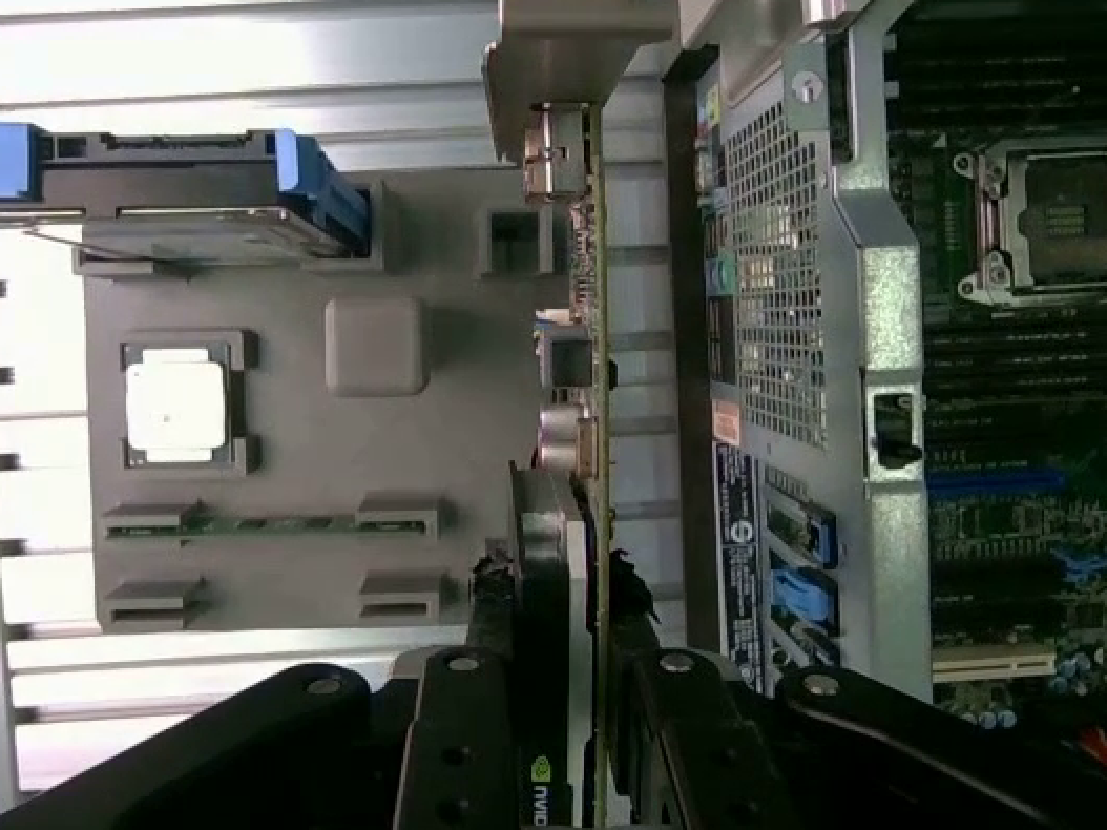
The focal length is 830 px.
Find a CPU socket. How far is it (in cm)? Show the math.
Pixel: (1068, 204)
Endpoints: (1060, 138), (1069, 304)
Size in pixels = √((1069 − 1060)² + (304 − 138)²) = 166 px
Actual size ≈ 7.5 cm
Distance = focal length × actual size ÷ size in pixels = 830 × 7.5 ÷ 166 = 37.5 cm
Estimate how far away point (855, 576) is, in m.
0.229
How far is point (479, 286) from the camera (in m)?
0.379
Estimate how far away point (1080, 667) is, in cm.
37.6
